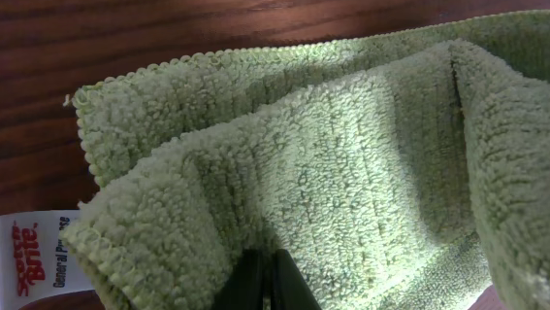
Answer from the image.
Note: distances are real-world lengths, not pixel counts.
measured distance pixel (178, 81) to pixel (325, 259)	0.068 metres
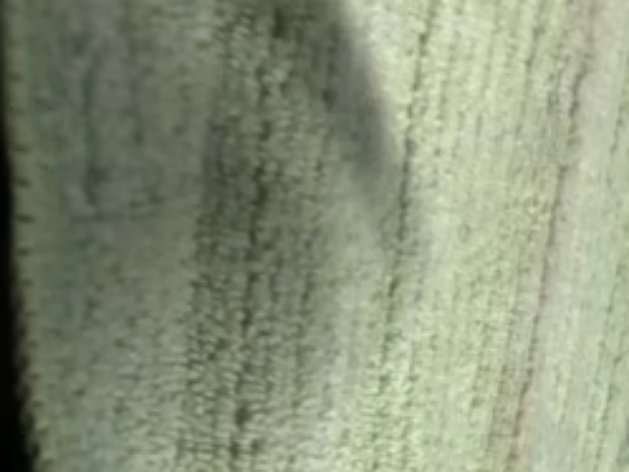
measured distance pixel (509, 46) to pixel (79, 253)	0.096 metres
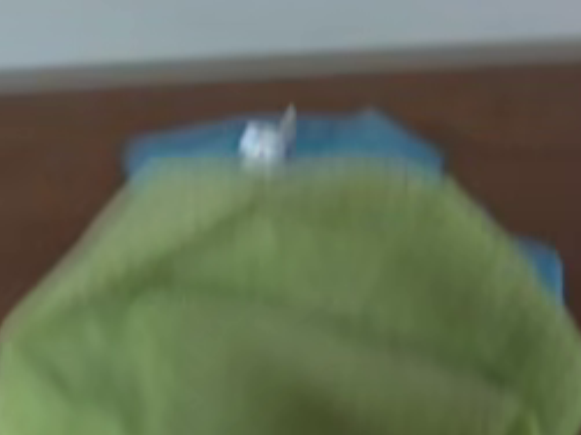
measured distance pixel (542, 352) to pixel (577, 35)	0.275 metres
